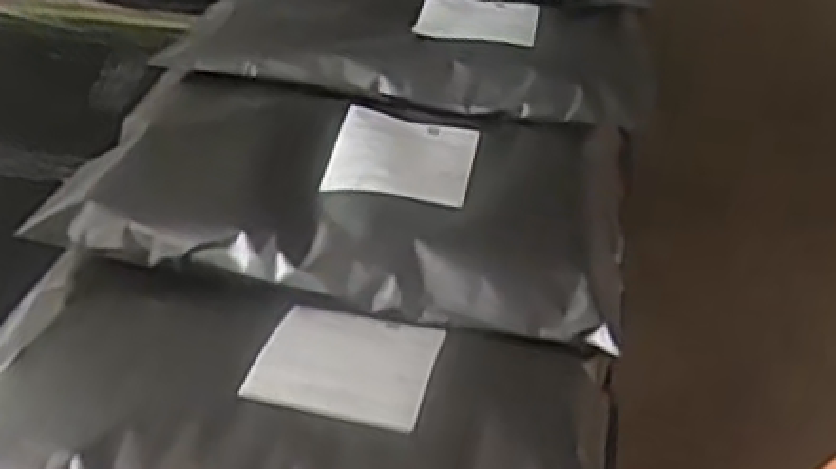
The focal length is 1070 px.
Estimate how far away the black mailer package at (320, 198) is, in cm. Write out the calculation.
Endpoints: (22, 228), (618, 324)
Physical span ≈ 42.8 cm
Span in the image = √((618 - 22)² + (324 - 228)²) = 604 px
Depth = focal length · physical span / span in the image = 1070 · 42.8 / 604 = 75.8 cm
